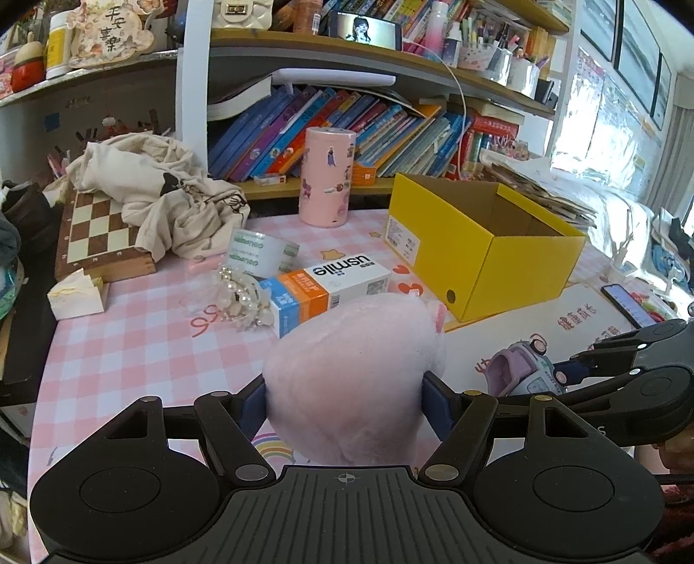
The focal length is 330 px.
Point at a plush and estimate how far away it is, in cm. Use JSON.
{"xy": [343, 378], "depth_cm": 11.7}
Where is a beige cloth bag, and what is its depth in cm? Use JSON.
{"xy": [186, 212], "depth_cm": 40.0}
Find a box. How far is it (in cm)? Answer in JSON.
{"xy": [490, 251], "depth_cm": 32.5}
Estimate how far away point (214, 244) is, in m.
0.445
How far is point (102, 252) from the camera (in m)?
0.328
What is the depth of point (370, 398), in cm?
11.7
